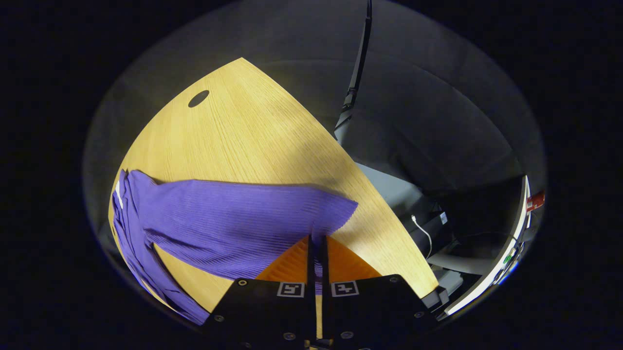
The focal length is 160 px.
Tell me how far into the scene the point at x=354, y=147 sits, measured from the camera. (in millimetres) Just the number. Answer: 910
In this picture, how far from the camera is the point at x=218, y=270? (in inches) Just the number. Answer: 5
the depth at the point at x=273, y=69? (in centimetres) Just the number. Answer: 37
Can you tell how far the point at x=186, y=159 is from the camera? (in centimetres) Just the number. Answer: 18
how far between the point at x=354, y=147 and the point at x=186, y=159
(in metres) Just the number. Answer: 0.87
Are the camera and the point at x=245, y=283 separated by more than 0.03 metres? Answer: Yes.
